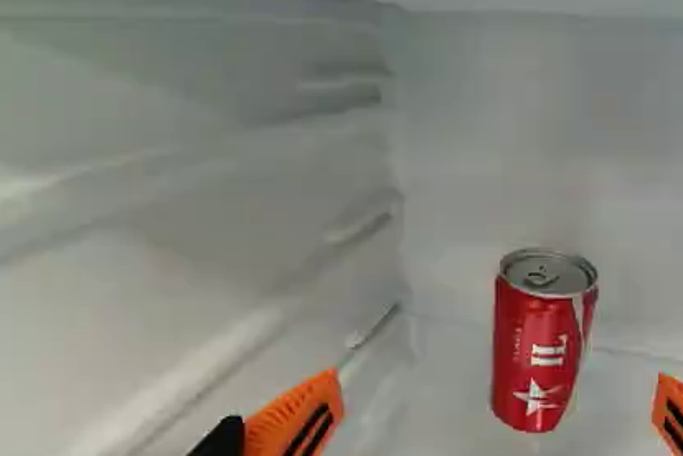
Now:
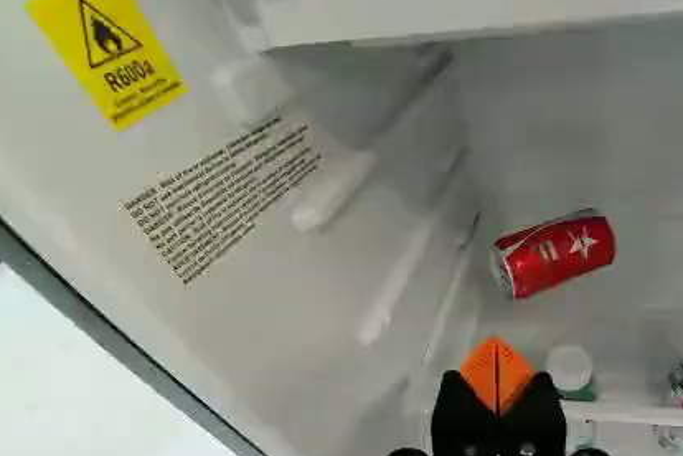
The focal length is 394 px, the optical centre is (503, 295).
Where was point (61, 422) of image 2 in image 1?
out of view
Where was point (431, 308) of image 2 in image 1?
hidden
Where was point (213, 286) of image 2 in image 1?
out of view
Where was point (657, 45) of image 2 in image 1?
[649, 136]
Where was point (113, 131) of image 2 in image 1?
out of view
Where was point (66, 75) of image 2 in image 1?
out of view
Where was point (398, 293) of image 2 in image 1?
[120, 449]
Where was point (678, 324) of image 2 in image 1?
out of view
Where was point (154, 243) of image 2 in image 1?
out of view
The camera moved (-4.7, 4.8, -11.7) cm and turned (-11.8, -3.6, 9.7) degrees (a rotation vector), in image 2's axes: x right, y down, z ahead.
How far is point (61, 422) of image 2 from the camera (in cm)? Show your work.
Same point in image 1: out of view, so can't triangulate
Depth by eye ≈ 82.5 cm
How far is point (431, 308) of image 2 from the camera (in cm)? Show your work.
Same point in image 1: hidden, so can't triangulate
Depth by eye ≈ 34.4 cm
